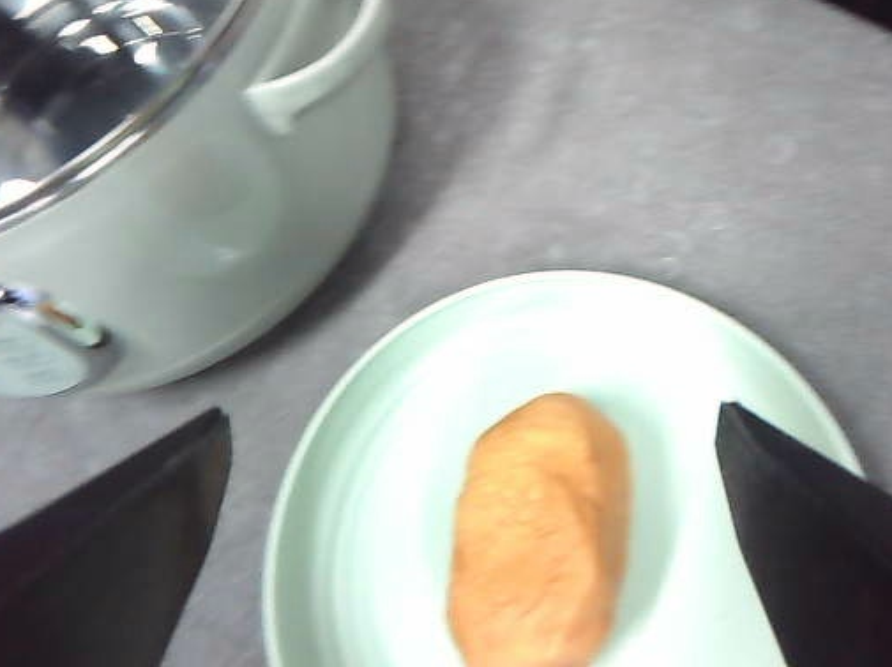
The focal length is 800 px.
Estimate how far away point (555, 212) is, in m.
0.358
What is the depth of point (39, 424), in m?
0.367
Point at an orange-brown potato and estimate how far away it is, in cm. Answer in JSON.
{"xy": [539, 553], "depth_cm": 23.1}
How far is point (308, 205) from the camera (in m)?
0.312
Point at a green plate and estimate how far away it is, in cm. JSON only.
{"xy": [359, 542], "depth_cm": 29.8}
